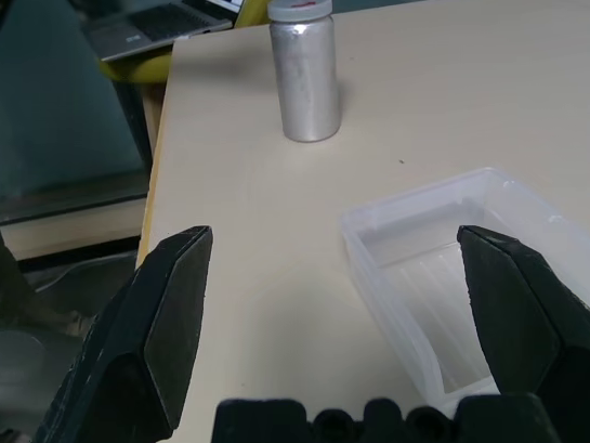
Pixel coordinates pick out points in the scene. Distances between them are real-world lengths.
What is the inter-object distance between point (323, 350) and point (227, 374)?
4.7 centimetres

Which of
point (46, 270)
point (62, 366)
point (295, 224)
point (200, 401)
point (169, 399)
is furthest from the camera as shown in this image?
point (46, 270)

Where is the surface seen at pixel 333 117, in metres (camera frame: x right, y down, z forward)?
(0.034, -0.093, 0.379)

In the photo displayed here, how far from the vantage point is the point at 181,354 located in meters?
0.097

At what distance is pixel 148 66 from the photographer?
66.7cm

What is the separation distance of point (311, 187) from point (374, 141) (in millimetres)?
86

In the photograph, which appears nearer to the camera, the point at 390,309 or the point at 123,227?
the point at 390,309

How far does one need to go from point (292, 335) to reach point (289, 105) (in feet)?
0.707

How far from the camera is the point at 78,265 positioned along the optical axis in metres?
1.452

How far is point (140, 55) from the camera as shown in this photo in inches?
26.19

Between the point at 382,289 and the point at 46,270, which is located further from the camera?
the point at 46,270

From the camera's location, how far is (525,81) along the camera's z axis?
1.437ft

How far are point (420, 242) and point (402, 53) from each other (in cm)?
38.1

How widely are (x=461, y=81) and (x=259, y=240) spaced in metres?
0.316

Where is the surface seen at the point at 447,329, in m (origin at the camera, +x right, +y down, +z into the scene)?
(0.074, 0.052, 0.206)

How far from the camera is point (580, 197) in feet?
0.921

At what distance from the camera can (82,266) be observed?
4.738 feet

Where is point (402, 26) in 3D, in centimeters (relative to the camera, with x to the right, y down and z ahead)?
(16.5, -30.1, 64.8)

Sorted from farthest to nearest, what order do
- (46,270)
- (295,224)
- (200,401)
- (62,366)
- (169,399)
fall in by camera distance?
(46,270) → (62,366) → (295,224) → (200,401) → (169,399)

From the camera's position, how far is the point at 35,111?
133.4cm

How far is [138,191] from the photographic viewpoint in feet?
5.206

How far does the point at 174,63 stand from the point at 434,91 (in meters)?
0.351

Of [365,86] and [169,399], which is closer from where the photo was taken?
[169,399]
